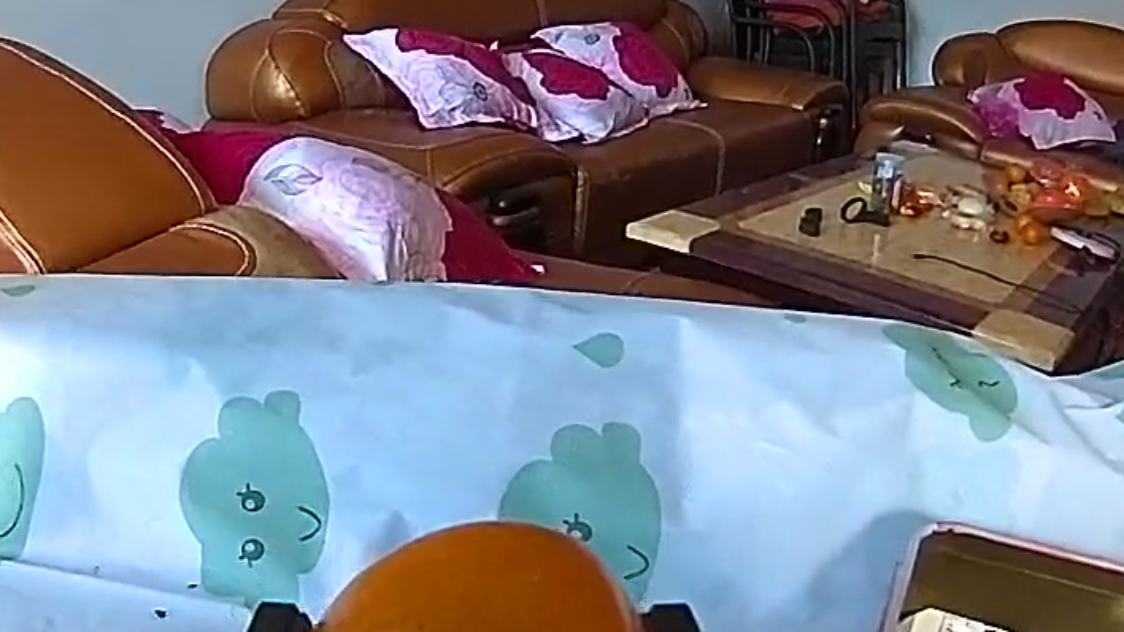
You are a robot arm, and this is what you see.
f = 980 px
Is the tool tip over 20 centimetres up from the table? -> No
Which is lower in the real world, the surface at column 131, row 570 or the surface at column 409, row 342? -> The surface at column 131, row 570
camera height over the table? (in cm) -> Roughly 17 centimetres
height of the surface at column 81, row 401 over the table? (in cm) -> Roughly 4 centimetres
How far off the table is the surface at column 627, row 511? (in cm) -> Roughly 3 centimetres
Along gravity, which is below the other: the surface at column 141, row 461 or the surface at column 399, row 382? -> The surface at column 141, row 461
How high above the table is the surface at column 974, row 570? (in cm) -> Roughly 4 centimetres
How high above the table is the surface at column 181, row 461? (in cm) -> Roughly 3 centimetres
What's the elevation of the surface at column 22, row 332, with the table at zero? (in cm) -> Roughly 5 centimetres
